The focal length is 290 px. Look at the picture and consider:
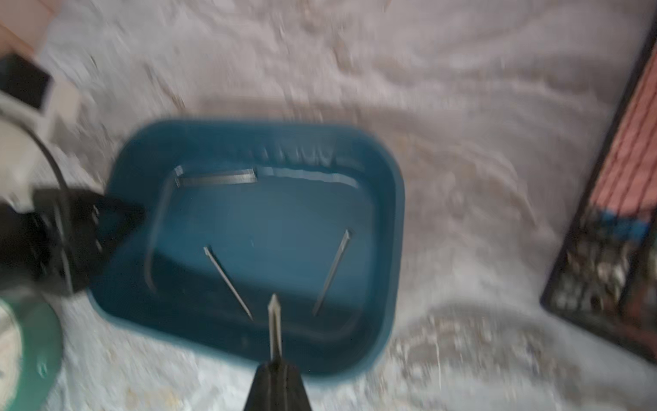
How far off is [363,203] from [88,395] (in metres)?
0.32

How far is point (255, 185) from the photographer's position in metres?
0.28

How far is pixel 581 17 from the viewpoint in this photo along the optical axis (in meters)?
0.29

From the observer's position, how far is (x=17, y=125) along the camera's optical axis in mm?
160

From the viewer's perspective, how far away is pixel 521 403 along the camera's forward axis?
219 mm

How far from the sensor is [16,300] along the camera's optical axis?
24.6 centimetres

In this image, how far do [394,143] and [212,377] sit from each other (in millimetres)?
257

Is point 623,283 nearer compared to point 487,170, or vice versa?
point 623,283

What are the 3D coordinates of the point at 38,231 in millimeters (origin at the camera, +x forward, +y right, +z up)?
(155, -182, -15)

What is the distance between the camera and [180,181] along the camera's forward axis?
29.2 centimetres

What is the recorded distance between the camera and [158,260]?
0.896 ft

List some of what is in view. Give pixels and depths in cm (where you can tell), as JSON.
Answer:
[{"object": "nail", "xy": [275, 324]}, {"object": "box", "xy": [276, 226], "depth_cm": 26.8}]

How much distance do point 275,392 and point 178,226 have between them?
25.1cm

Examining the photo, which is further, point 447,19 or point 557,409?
point 447,19

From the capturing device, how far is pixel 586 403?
21.6cm

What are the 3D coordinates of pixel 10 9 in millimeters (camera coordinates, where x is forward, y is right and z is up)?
(351, -449, 260)
